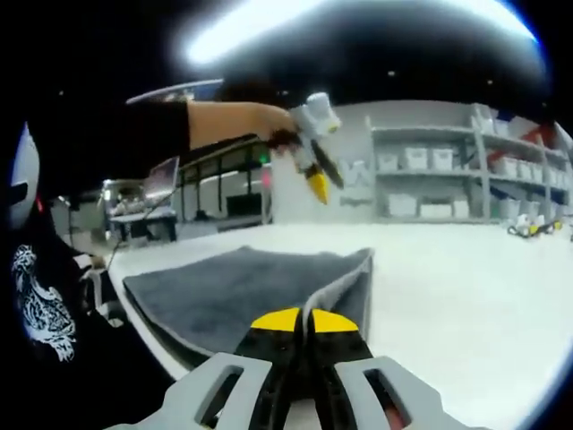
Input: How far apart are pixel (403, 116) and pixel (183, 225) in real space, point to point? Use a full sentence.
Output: From pixel (403, 116) to pixel (183, 225) it is 381 cm.
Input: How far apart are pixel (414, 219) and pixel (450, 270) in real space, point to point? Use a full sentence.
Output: From pixel (414, 219) to pixel (450, 270) it is 213 cm.
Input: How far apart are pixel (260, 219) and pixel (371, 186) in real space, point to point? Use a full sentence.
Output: From pixel (260, 219) to pixel (371, 186) it is 181 cm.
